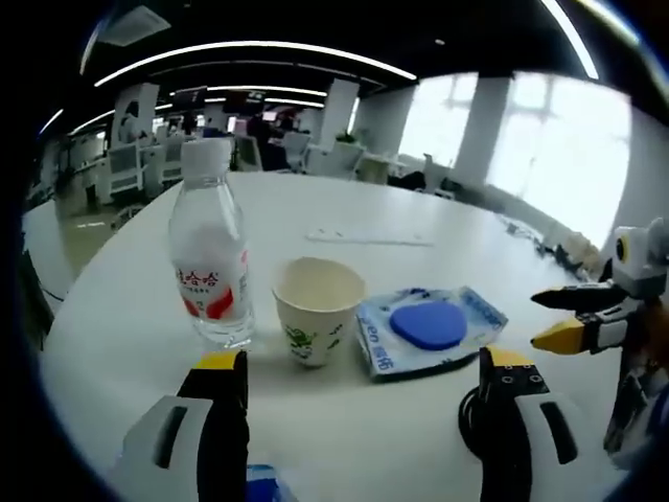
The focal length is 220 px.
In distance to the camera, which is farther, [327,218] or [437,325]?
[327,218]

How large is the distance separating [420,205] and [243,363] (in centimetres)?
85.1

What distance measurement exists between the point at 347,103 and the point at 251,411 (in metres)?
5.93

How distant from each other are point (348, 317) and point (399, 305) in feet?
0.43

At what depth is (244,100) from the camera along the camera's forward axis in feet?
7.05

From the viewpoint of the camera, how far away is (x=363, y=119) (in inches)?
207.20

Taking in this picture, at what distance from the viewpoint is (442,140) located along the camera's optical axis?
2969mm

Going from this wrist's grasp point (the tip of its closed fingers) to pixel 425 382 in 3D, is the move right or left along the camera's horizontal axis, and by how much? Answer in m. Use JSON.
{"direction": "right", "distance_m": 0.072}

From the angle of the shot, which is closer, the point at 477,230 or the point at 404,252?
the point at 404,252

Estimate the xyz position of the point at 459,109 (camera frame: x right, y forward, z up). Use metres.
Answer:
(1.555, 2.548, 2.252)

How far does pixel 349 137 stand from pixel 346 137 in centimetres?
6.5

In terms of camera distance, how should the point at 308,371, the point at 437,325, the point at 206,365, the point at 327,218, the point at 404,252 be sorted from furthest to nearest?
the point at 327,218, the point at 404,252, the point at 437,325, the point at 308,371, the point at 206,365

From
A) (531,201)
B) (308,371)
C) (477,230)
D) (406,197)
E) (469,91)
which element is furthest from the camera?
(469,91)

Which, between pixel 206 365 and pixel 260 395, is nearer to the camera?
pixel 206 365

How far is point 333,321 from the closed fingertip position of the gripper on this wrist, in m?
0.03

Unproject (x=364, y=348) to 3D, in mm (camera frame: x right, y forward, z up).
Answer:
(7, 196, -85)

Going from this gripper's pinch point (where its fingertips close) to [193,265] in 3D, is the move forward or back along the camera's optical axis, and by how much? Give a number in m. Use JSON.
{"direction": "back", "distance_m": 0.019}

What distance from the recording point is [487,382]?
0.08 meters

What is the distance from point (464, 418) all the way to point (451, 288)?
9.22 inches

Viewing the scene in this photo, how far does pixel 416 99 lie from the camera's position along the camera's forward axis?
3.38m

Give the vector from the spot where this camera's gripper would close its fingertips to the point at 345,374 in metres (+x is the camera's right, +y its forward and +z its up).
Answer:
(-0.008, 0.061, -0.057)

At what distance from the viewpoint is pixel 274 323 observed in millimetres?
218

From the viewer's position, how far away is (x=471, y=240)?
0.62 meters

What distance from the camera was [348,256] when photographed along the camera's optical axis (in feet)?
1.23

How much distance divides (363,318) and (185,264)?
0.566ft

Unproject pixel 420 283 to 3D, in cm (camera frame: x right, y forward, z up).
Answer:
(10.3, 34.7, -4.2)

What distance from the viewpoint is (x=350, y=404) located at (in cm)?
15.9
